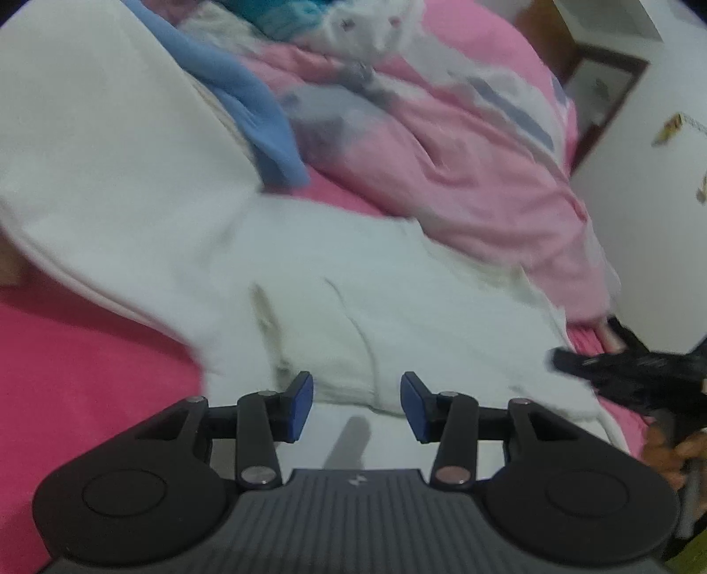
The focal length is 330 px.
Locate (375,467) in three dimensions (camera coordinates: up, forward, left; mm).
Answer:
(-87, 159, -11)

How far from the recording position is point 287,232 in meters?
0.27

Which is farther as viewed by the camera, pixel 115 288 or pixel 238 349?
pixel 238 349

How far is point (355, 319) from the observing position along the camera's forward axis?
225 mm

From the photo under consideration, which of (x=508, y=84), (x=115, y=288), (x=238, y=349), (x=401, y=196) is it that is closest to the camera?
(x=115, y=288)

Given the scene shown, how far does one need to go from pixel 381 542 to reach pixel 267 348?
15.0cm

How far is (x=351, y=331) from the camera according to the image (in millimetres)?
217

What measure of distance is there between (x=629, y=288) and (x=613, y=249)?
0.25 metres

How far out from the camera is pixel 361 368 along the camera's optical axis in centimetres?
19.6

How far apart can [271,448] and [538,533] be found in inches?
2.43

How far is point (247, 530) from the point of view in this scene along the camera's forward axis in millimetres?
46

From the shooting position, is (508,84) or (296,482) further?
(508,84)

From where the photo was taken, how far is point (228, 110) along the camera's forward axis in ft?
0.74

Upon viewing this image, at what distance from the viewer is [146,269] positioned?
0.486 feet

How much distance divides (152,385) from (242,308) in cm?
7.6

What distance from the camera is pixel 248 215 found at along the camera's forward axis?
25.9 cm

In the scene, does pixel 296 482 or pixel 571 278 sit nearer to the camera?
pixel 296 482

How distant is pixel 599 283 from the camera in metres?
0.56

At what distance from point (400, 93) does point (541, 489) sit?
55.8 centimetres

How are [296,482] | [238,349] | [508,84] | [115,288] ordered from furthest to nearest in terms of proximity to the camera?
[508,84] → [238,349] → [115,288] → [296,482]

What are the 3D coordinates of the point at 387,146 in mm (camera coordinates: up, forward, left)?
(215, 416, -44)

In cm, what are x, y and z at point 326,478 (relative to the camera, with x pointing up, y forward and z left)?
(-3.7, 6.3, 0.6)

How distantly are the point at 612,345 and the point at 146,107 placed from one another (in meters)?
0.89
